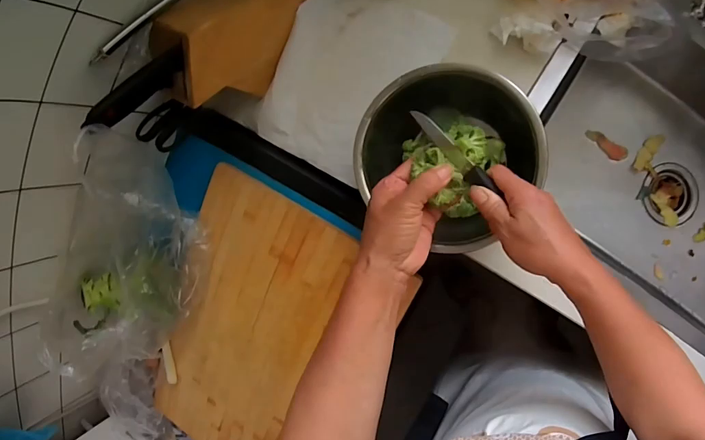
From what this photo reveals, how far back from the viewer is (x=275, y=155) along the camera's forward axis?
569mm

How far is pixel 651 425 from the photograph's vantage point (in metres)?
0.25

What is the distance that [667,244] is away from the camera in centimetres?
56.1

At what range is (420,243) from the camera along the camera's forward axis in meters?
0.39

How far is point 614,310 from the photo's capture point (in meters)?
0.27

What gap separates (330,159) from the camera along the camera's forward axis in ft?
1.82

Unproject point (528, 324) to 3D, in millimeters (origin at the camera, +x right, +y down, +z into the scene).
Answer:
(440, 261, 975)

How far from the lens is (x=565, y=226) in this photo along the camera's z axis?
31.2 centimetres

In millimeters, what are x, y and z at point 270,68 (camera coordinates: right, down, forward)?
(-119, -207, 544)

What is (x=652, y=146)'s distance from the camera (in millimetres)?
563

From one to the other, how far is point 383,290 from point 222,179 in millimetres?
305

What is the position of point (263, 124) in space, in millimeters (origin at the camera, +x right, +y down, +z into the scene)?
(-127, -134, 573)

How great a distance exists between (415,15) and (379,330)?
1.307 ft

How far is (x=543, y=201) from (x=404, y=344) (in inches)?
35.51

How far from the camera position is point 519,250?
31.3cm
